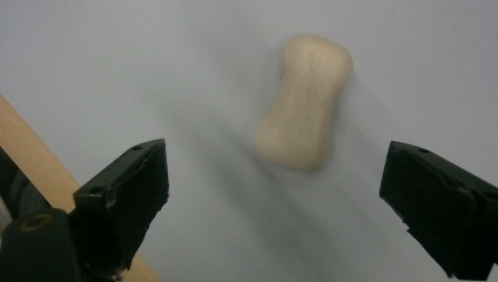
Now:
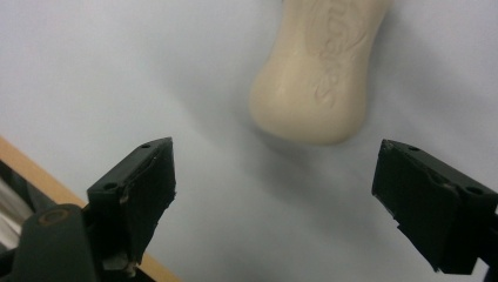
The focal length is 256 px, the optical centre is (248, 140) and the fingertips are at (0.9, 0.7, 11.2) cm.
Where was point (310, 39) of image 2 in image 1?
[297, 99]
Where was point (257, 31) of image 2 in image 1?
[261, 94]
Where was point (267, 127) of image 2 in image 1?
[265, 151]
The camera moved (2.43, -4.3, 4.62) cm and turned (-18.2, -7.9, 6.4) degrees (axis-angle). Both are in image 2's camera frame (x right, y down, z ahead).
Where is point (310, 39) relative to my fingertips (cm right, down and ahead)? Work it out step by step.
Match in image 1: (297, 99)
Lens distortion: small
Corrected for the turn = (297, 99) rotated by (18.2, 7.9, -6.4) degrees = (332, -4)
Shift in y = -4 - 39 = -43 px
Pixels from centre = -4 - 140 = -144 px
Depth = (focal length · move down - pixels from centre · move ahead) / shift = (256 · (-4.3) - (-144) · 4.62) / (-43) = (-1100.8 - (-665.28)) / (-43) = -435.52 / (-43) = 10.1 cm
Right of the camera = (x - centre x) · depth / focal length = (310 - 248) · 10.1 / 256 = 2.4 cm
Down from the camera = (y - centre y) · depth / focal length = (39 - 140) · 10.1 / 256 = -4.0 cm
From the fingertips = (right, down, depth) - fingertips = (2.4, -4.0, 10.1) - (0.9, 0.7, 11.2) = (1.5, -4.7, -1.1) cm
Would closing now pinch that exact spot? no
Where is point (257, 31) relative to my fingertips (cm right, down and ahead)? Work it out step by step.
Match in image 1: (261, 94)
Lens distortion: small
Corrected for the turn = (261, 94) rotated by (18.2, 7.9, -6.4) degrees = (290, -3)
Shift in y = -3 - 31 = -34 px
Pixels from centre = -3 - 140 = -143 px
Depth = (focal length · move down - pixels from centre · move ahead) / shift = (256 · (-4.3) - (-143) · 4.62) / (-34) = (-1100.8 - (-660.66)) / (-34) = -440.14 / (-34) = 12.9 cm
Right of the camera = (x - centre x) · depth / focal length = (257 - 248) · 12.9 / 256 = 0.5 cm
Down from the camera = (y - centre y) · depth / focal length = (31 - 140) · 12.9 / 256 = -5.5 cm
From the fingertips = (right, down, depth) - fingertips = (0.5, -5.5, 12.9) - (0.9, 0.7, 11.2) = (-0.4, -6.2, 1.7) cm
Would closing now pinch that exact spot? no
